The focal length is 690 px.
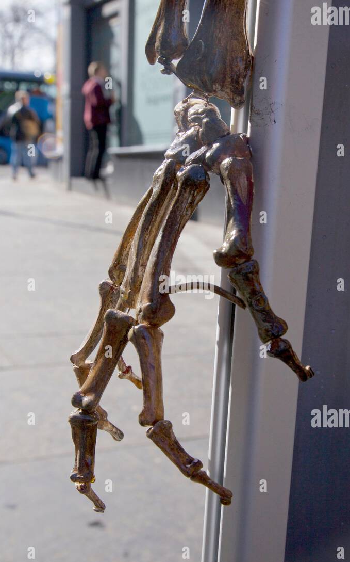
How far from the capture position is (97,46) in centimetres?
1211

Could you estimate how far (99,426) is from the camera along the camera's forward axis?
3.79 ft

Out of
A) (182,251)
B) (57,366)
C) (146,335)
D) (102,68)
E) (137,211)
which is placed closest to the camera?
(146,335)

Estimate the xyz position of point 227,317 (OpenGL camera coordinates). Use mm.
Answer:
(97, -67, -1282)

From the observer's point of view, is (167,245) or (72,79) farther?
(72,79)

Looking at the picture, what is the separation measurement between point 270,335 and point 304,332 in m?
0.30

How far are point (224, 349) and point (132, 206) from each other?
8296 mm

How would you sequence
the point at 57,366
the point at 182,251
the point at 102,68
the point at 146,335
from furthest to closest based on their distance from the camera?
the point at 102,68 > the point at 182,251 > the point at 57,366 > the point at 146,335

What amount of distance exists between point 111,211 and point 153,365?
8.37 m

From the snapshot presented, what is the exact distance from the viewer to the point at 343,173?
49.0 inches

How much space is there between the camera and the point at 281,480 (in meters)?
1.30

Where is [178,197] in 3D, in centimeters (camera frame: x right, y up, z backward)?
(0, 13, -110)

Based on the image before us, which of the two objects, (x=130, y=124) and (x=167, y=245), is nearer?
(x=167, y=245)

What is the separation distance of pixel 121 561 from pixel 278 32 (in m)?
1.87

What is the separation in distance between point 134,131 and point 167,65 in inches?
379

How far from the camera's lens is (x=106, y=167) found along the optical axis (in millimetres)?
11924

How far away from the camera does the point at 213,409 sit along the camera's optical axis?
1.35 metres

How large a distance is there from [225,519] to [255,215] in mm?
582

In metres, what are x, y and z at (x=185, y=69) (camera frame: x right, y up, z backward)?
(0.02, 0.35, -1.15)

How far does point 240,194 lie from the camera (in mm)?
1060

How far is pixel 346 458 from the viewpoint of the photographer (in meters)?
1.37

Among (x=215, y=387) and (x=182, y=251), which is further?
(x=182, y=251)

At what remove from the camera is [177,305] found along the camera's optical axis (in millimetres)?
5345
